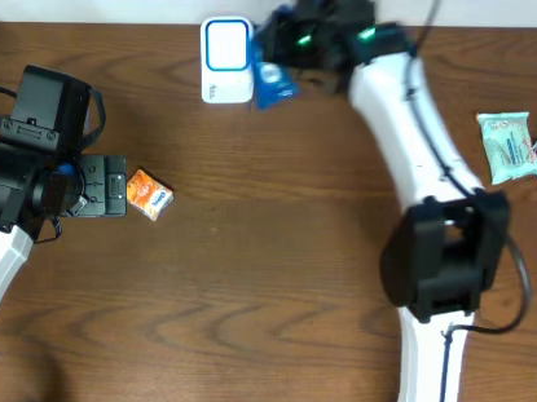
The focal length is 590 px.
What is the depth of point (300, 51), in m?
0.753
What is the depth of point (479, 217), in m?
0.563
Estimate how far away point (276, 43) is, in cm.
77.1
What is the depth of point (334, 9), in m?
0.663
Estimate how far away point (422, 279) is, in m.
0.553
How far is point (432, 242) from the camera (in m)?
0.527
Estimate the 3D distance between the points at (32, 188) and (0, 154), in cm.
3.6
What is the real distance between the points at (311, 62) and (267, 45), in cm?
6.2
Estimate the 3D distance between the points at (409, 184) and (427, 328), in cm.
14.8
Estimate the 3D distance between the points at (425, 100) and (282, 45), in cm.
24.7
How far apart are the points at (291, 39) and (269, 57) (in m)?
0.035
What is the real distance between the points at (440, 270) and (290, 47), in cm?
36.7
